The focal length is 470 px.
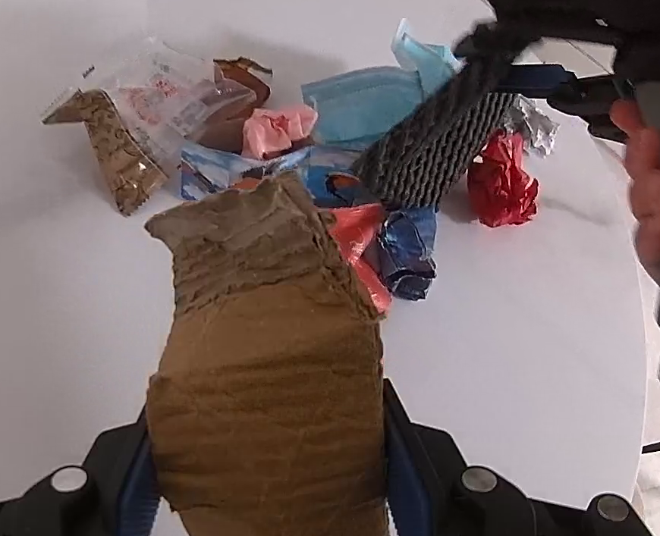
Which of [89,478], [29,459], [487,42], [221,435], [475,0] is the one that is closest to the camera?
[89,478]

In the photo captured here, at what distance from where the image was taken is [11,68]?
283 millimetres

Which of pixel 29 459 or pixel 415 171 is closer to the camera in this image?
pixel 29 459

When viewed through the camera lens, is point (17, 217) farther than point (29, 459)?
Yes

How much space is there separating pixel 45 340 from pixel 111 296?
4.2 centimetres

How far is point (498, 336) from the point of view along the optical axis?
27.8 centimetres

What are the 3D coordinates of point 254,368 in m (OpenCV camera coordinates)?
(-0.015, 0.021, 0.094)

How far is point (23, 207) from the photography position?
0.764ft

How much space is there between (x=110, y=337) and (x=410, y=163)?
17.9cm

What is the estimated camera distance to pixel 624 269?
1.142 feet

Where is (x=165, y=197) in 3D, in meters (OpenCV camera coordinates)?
(-0.097, -0.042, 0.261)

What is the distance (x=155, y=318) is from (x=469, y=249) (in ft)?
0.667

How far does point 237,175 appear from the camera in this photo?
23.4 centimetres

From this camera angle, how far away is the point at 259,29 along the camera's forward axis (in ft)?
1.212

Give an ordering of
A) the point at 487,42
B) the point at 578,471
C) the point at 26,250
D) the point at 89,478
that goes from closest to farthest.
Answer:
the point at 89,478 → the point at 487,42 → the point at 26,250 → the point at 578,471

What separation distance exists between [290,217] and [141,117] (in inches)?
7.41

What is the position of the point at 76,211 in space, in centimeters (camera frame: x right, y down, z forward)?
(-14.6, -3.4, 24.2)

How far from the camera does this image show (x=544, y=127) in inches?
13.37

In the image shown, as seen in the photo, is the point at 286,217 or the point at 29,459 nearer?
the point at 286,217

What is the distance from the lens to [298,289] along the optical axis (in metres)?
0.103

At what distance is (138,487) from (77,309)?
0.167m

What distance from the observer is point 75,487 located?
0.223ft

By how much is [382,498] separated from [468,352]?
0.184 m
